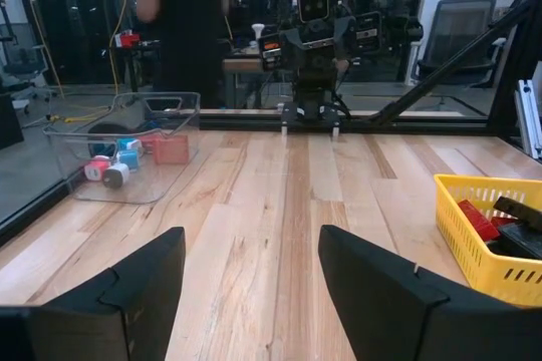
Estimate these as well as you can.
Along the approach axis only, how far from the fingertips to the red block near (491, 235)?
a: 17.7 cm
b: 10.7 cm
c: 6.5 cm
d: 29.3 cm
a
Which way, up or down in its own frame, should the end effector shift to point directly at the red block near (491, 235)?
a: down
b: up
a
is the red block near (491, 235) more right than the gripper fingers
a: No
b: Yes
b
